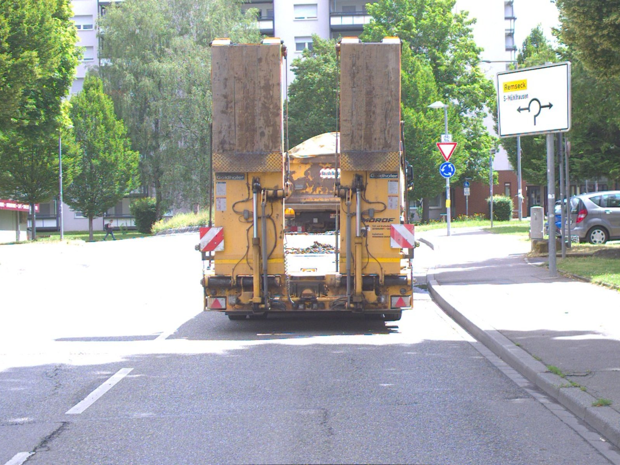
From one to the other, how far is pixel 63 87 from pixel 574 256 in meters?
30.3

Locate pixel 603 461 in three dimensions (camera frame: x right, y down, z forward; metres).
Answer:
(1.77, 1.37, 7.99)

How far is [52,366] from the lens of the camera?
1293 cm

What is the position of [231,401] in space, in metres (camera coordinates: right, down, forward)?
(-0.62, 1.33, 10.50)

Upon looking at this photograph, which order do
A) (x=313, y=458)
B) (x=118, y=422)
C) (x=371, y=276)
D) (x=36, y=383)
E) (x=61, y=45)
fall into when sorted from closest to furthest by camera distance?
(x=313, y=458)
(x=118, y=422)
(x=36, y=383)
(x=371, y=276)
(x=61, y=45)

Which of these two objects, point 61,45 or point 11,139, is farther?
point 11,139

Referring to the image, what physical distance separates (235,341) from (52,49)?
3357 centimetres

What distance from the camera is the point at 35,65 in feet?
153

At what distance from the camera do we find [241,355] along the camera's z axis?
13.9 metres

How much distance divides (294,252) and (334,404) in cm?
858

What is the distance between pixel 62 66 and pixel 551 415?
134 feet

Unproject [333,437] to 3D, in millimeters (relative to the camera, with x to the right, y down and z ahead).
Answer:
(159, 1354, 8841)

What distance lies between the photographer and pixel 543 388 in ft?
36.9

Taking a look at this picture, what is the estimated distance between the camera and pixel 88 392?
1115cm

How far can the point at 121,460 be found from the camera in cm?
805

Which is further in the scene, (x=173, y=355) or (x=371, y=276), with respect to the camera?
(x=371, y=276)

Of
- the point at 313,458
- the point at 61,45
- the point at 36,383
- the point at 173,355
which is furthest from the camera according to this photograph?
the point at 61,45

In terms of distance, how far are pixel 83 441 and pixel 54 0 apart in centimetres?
4036

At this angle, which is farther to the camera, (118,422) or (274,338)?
(274,338)

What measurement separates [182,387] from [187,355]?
8.14 feet

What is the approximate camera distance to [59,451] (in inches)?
328

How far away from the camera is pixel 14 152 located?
63077 millimetres

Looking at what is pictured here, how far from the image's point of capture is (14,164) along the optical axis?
6236 centimetres
